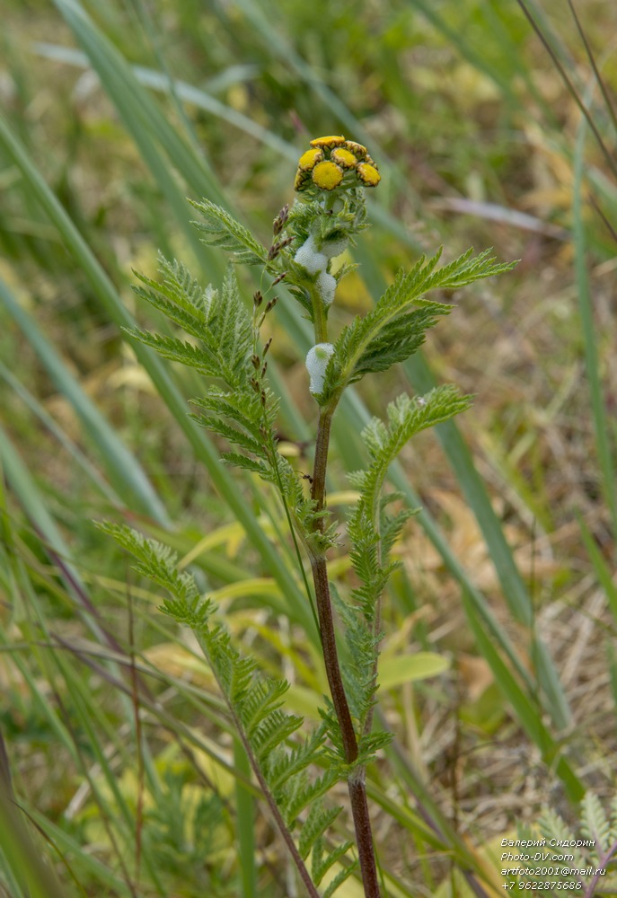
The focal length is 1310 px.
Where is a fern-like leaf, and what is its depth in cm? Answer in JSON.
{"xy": [402, 316], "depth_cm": 44.7}
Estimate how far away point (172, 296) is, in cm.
43.7
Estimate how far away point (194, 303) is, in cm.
44.2
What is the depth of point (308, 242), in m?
0.439
